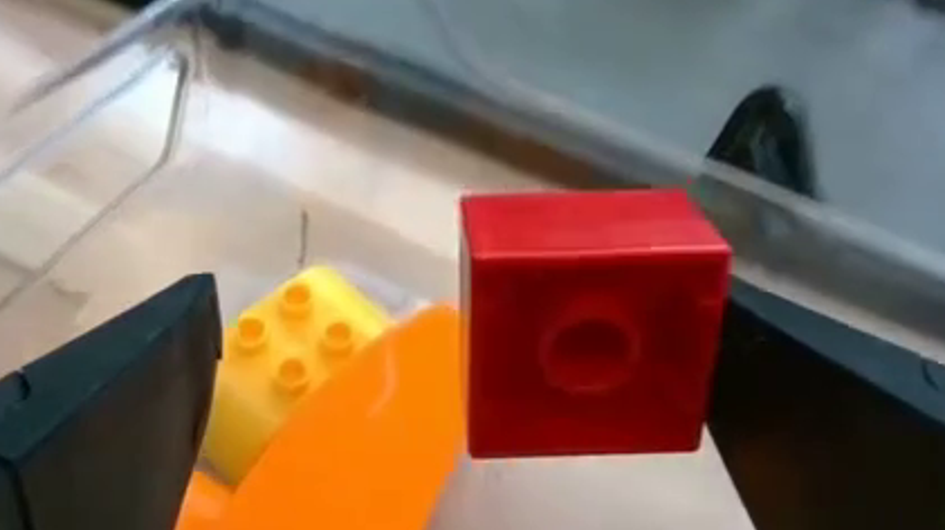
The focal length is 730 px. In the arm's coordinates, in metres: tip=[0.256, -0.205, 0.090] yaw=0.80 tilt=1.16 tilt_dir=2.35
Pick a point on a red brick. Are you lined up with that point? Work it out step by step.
Red brick: pixel (593, 324)
Spot straight below the gripper: (466, 309)
Offset right in the image ~ 0.011 m
Offset up in the image ~ -0.014 m
Image right, in the arm's axes = (cos(yaw), sin(yaw)) = (cos(0.80), sin(0.80)) = (0.697, 0.717)
Image up, in the arm's axes = (-sin(yaw), cos(yaw)) = (-0.717, 0.697)
Move = offset right * image right + offset up * image up = 0.011 * (0.697, 0.717) + (-0.014) * (-0.717, 0.697) = (0.018, -0.002) m
Target = tip + move = (0.256, -0.205) + (0.018, -0.002) = (0.274, -0.207) m
Length of the move = sqrt(0.018**2 + (-0.002)**2) = 0.018 m
Lined up (within 0.02 m)? 0.018 < 0.02, so yes
